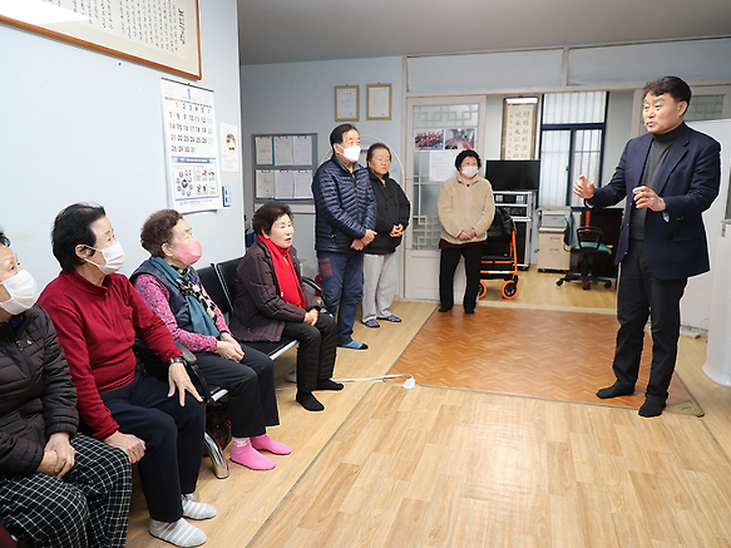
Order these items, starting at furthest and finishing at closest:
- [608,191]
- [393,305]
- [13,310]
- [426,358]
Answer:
[393,305]
[426,358]
[608,191]
[13,310]

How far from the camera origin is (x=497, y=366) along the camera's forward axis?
3912mm

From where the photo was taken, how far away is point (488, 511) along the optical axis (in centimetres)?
219

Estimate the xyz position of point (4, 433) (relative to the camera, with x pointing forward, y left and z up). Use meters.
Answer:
(1.54, 1.04, -0.46)

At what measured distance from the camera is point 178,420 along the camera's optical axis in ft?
6.95

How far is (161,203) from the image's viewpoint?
3.00 meters

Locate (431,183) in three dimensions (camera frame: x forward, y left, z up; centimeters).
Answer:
(590, -73, 99)

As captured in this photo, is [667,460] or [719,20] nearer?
[667,460]

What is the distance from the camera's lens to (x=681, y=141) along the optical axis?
2897 millimetres

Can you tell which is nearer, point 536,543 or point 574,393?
point 536,543

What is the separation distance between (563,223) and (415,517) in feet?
21.9

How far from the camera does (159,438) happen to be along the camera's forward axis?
6.32 feet

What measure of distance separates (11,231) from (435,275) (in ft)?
14.6

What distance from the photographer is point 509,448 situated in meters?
2.72

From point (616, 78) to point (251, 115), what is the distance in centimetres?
389

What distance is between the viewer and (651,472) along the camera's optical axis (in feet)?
8.17

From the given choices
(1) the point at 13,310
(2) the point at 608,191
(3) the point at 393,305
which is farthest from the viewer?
(3) the point at 393,305

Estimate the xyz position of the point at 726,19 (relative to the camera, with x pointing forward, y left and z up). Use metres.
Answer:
(4.48, -2.99, 2.11)

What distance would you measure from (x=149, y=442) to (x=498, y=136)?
8354mm

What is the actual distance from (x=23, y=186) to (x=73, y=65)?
2.03 ft

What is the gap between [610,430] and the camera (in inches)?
114

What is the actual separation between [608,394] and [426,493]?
1592 mm
